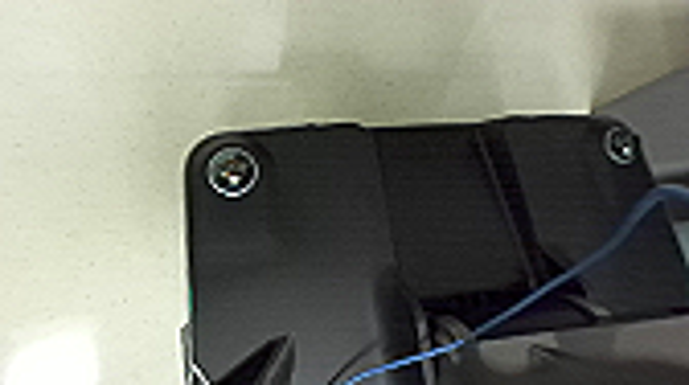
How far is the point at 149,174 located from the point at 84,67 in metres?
0.23

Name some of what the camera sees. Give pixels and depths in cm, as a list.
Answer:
- pale speckled floor [92, 153]: 65.9 cm

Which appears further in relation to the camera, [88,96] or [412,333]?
[88,96]

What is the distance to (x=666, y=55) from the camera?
3.338 ft

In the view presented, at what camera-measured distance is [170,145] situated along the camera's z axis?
0.68 m

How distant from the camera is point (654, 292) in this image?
0.49 meters

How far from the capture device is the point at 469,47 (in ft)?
2.86

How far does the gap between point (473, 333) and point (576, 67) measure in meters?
0.88

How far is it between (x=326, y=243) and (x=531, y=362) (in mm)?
226

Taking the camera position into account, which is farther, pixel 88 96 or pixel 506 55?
pixel 506 55

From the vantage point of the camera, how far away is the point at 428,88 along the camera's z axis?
82.4 centimetres

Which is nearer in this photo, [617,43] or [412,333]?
[412,333]

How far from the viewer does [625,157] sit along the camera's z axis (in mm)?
526

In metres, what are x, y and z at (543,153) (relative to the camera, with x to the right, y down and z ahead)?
(0.271, -0.053, 0.506)

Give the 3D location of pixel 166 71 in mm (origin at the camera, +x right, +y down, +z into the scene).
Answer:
(-338, -230, 706)

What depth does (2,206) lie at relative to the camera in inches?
24.39

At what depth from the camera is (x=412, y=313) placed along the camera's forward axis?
1.223ft

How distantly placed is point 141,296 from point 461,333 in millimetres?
542
